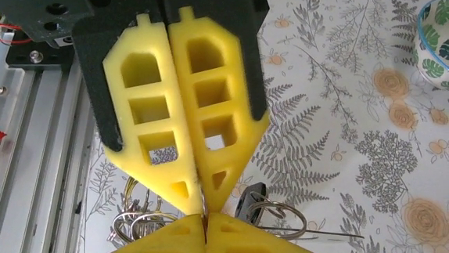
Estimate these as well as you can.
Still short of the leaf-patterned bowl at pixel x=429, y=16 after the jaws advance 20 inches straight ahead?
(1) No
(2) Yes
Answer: 1
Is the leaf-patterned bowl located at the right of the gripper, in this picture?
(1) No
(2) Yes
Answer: 2
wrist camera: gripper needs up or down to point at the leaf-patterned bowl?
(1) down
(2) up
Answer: 2
